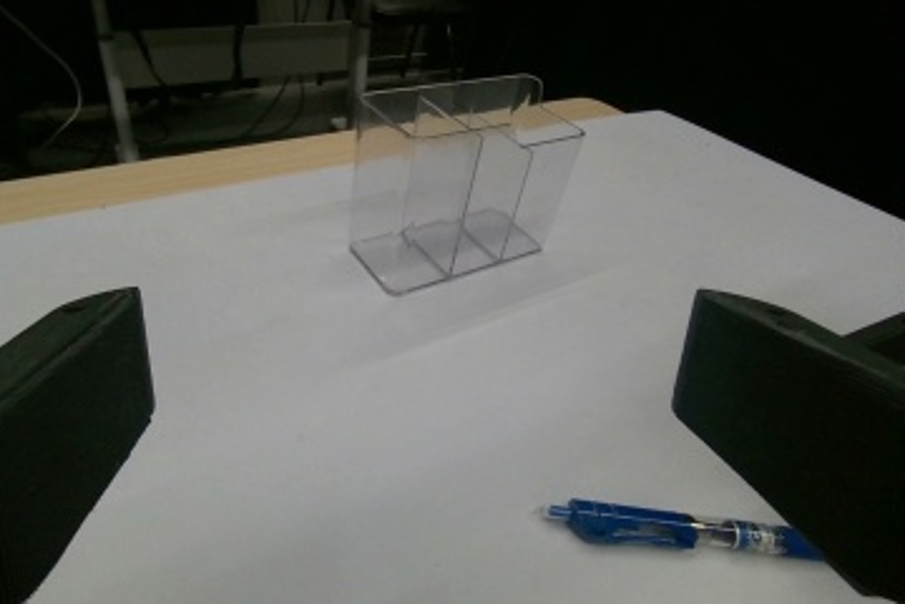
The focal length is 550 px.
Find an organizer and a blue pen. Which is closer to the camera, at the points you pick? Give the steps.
Organizer: pixel (463, 144), depth: about 27.9 cm
Blue pen: pixel (604, 522), depth: about 22.4 cm
Compare the depths: 22.4 < 27.9
Closer: blue pen
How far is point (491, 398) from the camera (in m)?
0.278
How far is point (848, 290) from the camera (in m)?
0.383
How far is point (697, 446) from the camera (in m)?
0.267
